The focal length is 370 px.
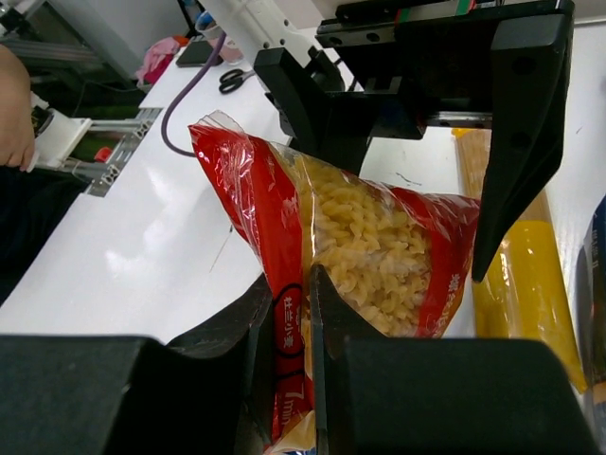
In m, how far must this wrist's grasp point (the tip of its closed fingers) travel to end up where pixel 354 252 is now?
0.03

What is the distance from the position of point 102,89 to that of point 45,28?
0.59m

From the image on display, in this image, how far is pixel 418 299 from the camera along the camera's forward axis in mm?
175

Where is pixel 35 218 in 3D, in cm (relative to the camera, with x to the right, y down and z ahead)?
(-58.5, -1.3, 77.8)

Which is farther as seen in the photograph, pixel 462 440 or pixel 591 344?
pixel 591 344

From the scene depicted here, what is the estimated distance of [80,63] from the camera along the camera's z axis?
2.80m

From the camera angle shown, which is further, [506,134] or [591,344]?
[591,344]

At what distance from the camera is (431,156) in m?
0.48

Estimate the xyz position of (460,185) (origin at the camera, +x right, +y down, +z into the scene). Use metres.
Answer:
(0.179, -0.047, 0.443)

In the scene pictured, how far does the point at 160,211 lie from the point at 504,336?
1.810 feet

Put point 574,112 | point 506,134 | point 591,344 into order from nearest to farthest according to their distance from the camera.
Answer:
point 506,134, point 591,344, point 574,112

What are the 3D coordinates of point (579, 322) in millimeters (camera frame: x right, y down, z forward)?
(236, 86, 325)

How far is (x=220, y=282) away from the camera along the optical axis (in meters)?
0.51

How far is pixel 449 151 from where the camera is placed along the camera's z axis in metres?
0.47

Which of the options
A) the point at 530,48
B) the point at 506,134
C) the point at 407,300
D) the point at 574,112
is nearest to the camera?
the point at 530,48

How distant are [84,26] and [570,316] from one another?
126.60 inches

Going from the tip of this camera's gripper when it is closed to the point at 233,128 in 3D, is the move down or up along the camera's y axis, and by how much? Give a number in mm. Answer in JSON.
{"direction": "up", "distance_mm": 53}

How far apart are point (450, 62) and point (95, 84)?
3581 millimetres

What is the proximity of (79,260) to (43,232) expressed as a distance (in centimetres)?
19.7

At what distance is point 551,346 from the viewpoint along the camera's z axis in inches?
12.08

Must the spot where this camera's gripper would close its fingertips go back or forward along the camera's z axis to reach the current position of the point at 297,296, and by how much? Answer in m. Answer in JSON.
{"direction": "back", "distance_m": 0.029}

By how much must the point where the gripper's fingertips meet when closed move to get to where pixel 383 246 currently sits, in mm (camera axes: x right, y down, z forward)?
(37, -10, 12)

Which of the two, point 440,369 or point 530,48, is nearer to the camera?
point 440,369

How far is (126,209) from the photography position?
2.268ft

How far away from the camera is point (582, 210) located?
1.230 feet

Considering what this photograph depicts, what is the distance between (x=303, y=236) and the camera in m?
0.13

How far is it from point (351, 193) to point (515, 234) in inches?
10.75
